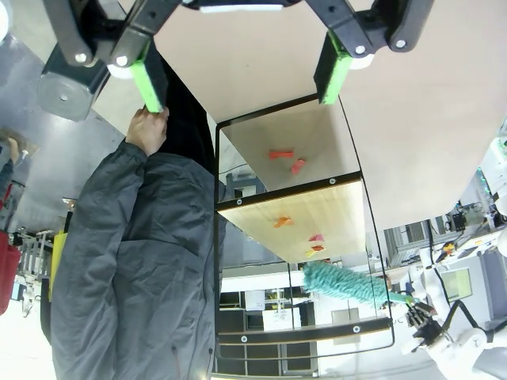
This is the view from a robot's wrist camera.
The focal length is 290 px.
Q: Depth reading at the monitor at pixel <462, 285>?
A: 232.8 cm
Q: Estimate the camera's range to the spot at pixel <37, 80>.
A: 114.8 cm
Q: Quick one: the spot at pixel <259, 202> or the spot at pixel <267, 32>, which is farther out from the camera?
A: the spot at pixel <259, 202>
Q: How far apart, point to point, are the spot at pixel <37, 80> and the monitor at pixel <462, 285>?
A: 396.8 cm
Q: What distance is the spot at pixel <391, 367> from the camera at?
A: 463.9 cm
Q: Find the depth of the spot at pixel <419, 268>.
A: 222.6 cm
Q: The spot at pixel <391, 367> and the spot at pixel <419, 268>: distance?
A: 421.0 cm
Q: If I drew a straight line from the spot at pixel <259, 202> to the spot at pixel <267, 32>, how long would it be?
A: 22.4 cm
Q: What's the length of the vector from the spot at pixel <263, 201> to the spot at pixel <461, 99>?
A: 42.1 cm
